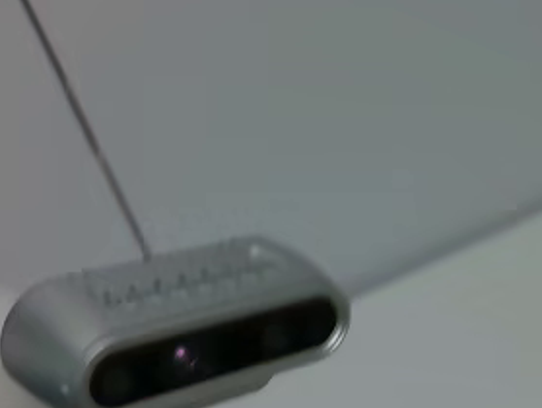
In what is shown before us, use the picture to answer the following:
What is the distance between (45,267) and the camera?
0.782 meters

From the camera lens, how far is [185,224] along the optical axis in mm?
792

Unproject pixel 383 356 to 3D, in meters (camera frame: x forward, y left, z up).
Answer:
(0.743, -0.071, -0.097)

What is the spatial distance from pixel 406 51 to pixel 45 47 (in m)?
0.230

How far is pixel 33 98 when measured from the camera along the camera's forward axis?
74.1cm

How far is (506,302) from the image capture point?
744mm

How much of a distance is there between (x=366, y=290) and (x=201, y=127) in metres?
0.170

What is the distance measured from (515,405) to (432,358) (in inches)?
3.23

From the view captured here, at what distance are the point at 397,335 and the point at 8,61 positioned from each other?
294mm

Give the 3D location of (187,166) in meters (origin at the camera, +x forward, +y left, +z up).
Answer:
(0.778, 0.054, 0.025)

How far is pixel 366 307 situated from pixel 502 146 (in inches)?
5.88

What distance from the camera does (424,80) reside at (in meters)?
0.789

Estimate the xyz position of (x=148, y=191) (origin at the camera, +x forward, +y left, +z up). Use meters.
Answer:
(0.779, 0.079, 0.008)

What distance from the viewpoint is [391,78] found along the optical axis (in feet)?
2.571

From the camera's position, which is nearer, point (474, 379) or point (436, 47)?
point (474, 379)

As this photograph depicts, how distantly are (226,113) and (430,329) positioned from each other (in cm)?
19.2

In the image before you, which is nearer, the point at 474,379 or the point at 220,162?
the point at 474,379

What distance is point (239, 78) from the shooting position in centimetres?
76.4

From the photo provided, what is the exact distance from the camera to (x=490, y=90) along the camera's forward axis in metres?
0.801

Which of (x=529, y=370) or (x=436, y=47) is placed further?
(x=436, y=47)

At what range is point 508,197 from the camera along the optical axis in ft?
2.737
